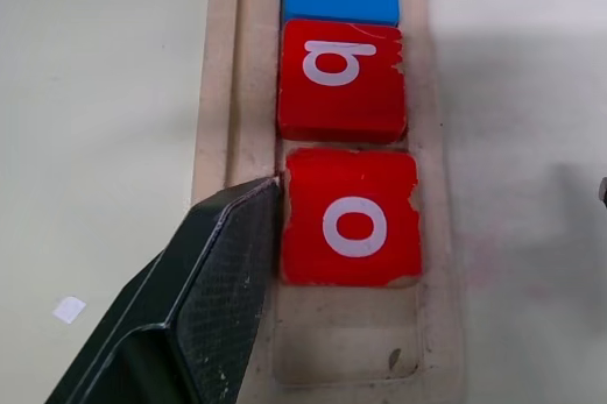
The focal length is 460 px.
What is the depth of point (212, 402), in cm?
6.6
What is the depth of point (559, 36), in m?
0.141
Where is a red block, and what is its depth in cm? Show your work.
Pixel: (352, 235)
Endpoints: (350, 285), (354, 152)
Size in the image = sqrt((354 - 350)^2 + (285 - 152)^2) = 133 px
True size: about 3.0 cm
Depth = focal length * true size / size in the image = 460 * 3.0 / 133 = 10.4 cm
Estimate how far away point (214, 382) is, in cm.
6.6
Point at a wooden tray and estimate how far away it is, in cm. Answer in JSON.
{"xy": [337, 349], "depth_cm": 9.8}
